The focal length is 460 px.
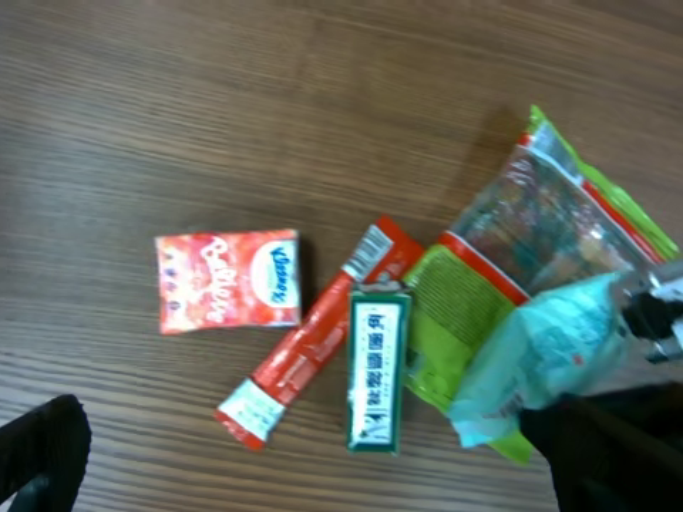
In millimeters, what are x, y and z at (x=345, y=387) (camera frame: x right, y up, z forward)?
(2, -80, 282)

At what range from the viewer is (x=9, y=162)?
0.790 ft

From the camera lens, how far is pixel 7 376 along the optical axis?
0.806ft

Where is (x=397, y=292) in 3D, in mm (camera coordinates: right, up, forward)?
(29, -19, 245)

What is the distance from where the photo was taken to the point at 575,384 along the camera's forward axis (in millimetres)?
240

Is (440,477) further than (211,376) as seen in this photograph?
Yes

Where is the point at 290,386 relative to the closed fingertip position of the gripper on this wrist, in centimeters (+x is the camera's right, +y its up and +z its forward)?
(-2.4, -4.1, 17.1)

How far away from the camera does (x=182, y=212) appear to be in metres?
0.259

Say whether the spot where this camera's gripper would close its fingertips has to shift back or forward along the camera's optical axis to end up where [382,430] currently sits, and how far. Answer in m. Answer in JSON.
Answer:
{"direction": "forward", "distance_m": 0.164}

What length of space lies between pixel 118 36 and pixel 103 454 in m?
0.237

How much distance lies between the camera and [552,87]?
0.975 feet

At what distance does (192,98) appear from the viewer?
10.13 inches

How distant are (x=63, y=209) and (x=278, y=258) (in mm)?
124

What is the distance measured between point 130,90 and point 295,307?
0.498ft

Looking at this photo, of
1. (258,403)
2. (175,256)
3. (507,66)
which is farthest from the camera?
(507,66)

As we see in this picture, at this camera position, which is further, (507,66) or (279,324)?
(507,66)

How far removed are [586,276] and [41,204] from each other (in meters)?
0.316

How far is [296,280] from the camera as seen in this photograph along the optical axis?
0.244 meters

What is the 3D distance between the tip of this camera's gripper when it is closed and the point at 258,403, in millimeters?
180

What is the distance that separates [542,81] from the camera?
29.6 cm

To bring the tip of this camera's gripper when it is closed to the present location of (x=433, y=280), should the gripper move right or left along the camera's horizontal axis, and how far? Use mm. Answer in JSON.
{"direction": "right", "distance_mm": 59}

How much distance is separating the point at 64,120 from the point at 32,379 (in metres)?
0.145

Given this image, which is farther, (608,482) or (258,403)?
(258,403)

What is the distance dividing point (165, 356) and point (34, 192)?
116mm

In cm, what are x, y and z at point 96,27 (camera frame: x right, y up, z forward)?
(-13.5, 12.6, 24.6)

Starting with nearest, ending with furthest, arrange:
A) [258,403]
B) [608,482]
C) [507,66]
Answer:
[608,482] < [258,403] < [507,66]

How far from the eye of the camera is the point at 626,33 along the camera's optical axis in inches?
12.01
